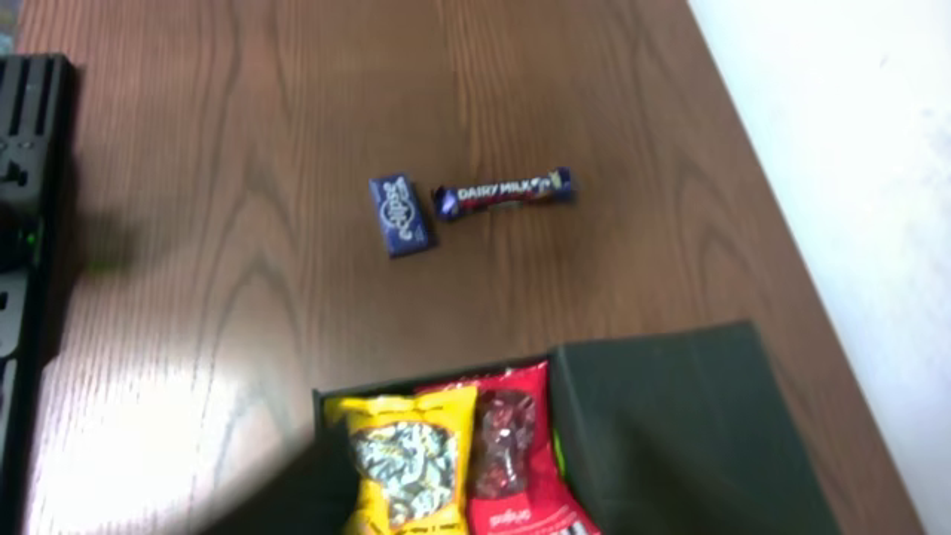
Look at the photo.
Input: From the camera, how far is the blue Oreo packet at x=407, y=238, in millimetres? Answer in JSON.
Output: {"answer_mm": 446}
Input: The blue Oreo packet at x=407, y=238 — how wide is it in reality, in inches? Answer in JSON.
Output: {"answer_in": 1.6}
